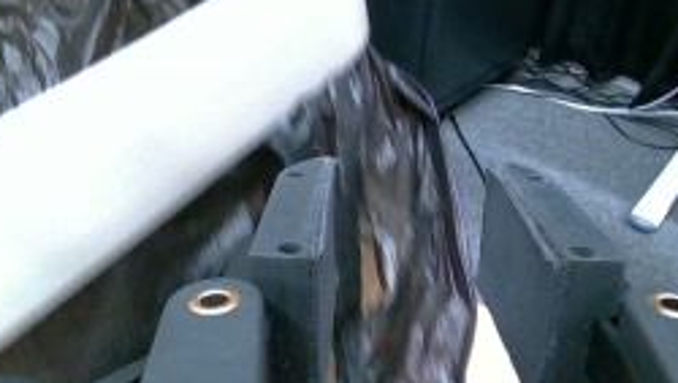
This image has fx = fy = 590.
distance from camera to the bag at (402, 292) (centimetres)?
16.8 cm

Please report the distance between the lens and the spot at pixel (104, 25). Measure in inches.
9.7 in

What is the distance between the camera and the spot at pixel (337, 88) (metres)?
0.165 m

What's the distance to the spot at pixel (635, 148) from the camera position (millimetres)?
1691 mm

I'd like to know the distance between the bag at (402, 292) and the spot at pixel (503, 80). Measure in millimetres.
1943 mm

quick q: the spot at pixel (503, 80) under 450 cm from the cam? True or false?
True

